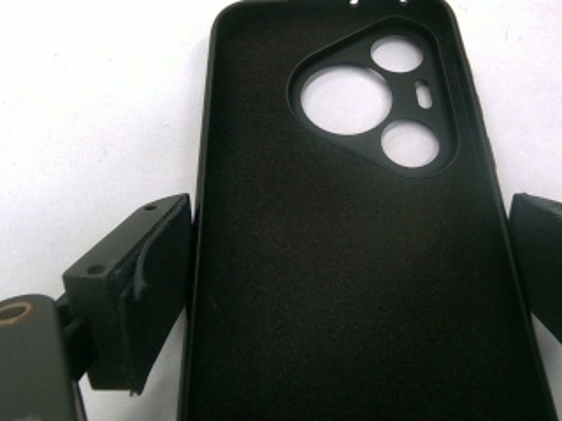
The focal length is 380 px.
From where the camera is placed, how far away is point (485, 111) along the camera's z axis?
0.116 metres

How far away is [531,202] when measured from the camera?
0.252 feet

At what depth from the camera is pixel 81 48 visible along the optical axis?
141mm

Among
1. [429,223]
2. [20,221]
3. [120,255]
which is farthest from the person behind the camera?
[20,221]

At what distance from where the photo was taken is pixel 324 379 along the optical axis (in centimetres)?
7.8

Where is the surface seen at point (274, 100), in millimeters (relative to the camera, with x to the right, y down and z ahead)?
(-2, -31, 108)

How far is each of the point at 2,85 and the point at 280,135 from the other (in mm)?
103

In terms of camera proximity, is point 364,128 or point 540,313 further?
point 364,128

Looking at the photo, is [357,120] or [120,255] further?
[357,120]

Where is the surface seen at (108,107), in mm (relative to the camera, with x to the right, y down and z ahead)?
(-56, -34, 129)

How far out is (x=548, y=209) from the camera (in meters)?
0.072

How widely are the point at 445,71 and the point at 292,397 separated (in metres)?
0.094

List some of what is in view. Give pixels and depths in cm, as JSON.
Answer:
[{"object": "case", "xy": [341, 281], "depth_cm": 8.5}]

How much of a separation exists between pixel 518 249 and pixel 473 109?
41mm

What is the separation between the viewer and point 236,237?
3.62 inches

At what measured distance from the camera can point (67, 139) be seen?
0.125m

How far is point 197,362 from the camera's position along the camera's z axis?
0.080 m
